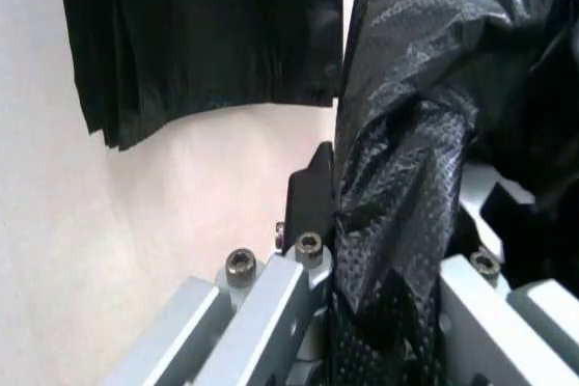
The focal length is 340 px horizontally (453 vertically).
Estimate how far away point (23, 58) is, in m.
0.297
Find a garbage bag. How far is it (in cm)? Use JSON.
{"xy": [199, 11], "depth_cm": 36.0}
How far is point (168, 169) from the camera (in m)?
0.385
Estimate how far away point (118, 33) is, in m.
0.272
